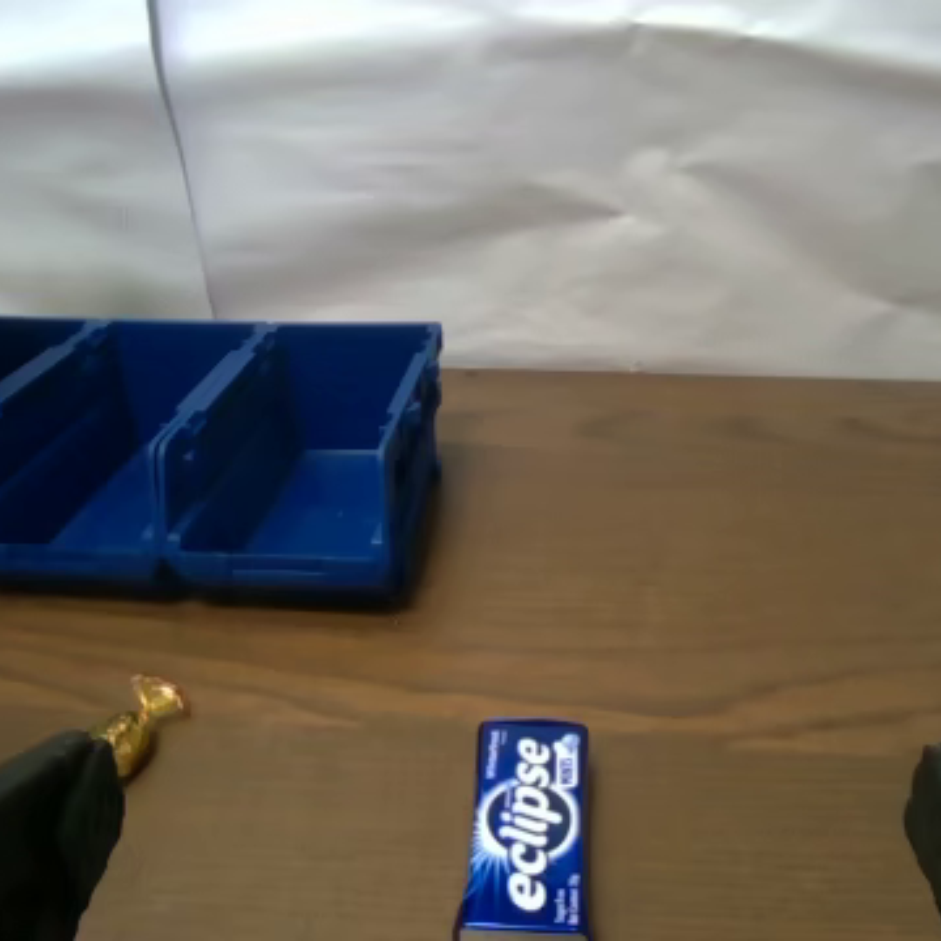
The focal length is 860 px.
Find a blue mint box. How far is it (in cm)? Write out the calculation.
Position in the image: (529, 863)
Opposite edges: (474, 828), (586, 828)
Size in the image = 586 - 474 = 112 px
Real size: about 3.4 cm
Depth = focal length * real size / size in the image = 860 * 3.4 / 112 = 26.1 cm
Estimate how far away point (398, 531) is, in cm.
37.5
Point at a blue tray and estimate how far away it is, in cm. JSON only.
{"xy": [155, 453], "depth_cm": 36.3}
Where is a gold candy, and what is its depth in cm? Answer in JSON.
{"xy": [163, 704], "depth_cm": 32.6}
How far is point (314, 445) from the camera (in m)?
0.514
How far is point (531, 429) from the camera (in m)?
0.547
